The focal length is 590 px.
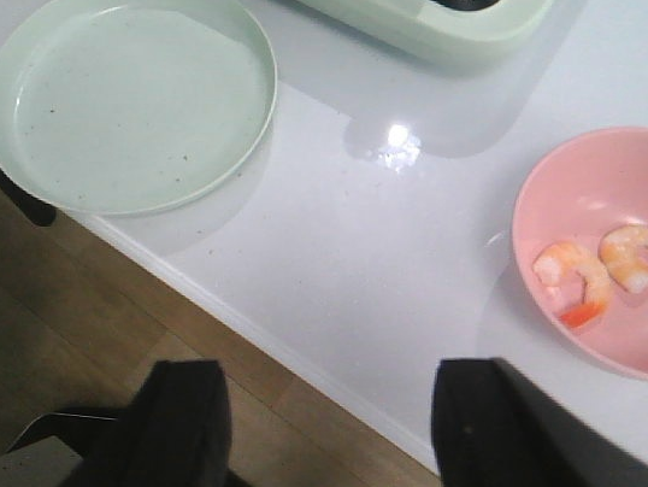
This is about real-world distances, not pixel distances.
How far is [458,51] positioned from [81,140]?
0.242 m

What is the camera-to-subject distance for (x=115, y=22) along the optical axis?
0.418 meters

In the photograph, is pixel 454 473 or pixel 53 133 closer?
pixel 454 473

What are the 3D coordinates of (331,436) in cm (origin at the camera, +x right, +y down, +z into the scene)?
(1.4, 33.7, 103.8)

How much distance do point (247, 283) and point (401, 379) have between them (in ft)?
0.342

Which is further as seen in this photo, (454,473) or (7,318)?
(7,318)

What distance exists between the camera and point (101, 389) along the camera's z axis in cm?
108.3

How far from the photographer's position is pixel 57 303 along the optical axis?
1152 millimetres

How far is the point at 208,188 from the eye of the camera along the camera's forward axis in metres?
0.352

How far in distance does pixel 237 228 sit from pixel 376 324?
0.103 metres

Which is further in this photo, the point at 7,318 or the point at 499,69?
the point at 7,318

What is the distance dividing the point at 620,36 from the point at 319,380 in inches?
12.46

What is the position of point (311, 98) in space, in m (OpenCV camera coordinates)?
(-0.009, -0.098, 0.401)

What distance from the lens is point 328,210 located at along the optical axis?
369 mm

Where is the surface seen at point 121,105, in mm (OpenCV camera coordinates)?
(-134, -91, 392)

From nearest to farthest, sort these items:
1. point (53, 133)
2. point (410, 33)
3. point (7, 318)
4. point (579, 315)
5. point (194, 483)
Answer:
point (194, 483) < point (579, 315) < point (410, 33) < point (53, 133) < point (7, 318)

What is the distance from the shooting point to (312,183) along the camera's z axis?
37.6 centimetres

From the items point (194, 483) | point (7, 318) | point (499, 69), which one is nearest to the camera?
point (194, 483)

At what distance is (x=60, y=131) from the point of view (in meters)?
0.384

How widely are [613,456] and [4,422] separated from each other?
1.199m

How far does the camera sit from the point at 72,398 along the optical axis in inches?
42.49

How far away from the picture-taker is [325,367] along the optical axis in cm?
33.2

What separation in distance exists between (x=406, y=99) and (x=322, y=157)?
72 millimetres
